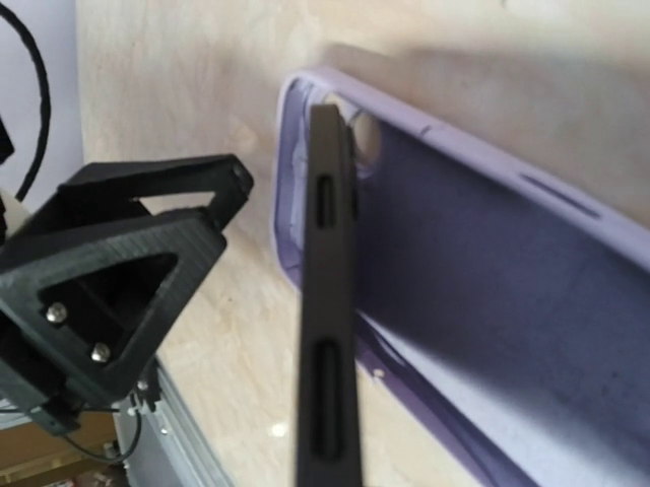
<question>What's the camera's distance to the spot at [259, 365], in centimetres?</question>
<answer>24.8</answer>
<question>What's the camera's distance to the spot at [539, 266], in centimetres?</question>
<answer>10.8</answer>
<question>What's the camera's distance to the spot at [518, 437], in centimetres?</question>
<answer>12.0</answer>
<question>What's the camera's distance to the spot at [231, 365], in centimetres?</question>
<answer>28.4</answer>
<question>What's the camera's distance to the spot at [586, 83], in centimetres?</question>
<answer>9.1</answer>
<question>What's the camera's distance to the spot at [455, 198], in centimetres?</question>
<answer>12.3</answer>
